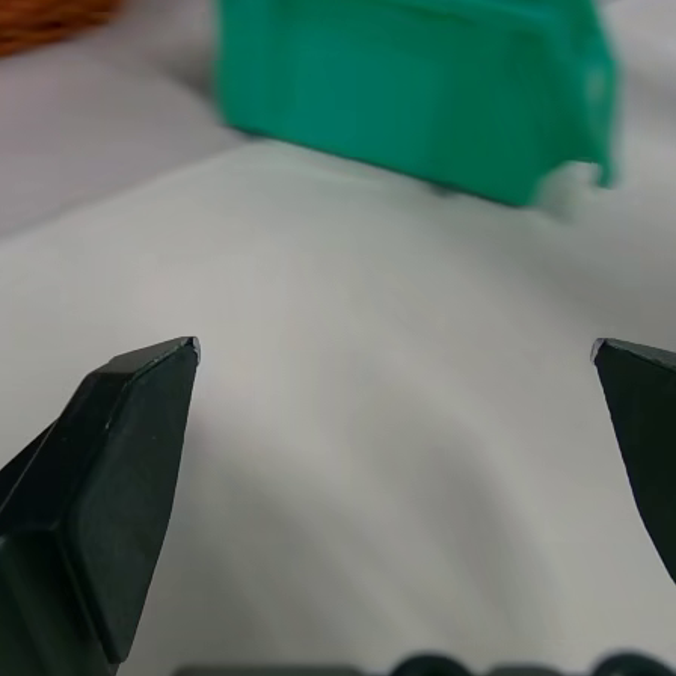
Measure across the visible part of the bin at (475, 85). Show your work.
True span ≈ 17.7 cm
Edge pixels: (216, 85), (616, 85)
Span in the image = 616 - 216 = 400 px
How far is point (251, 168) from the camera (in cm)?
24.6
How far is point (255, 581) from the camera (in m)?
0.129
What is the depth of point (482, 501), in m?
0.149
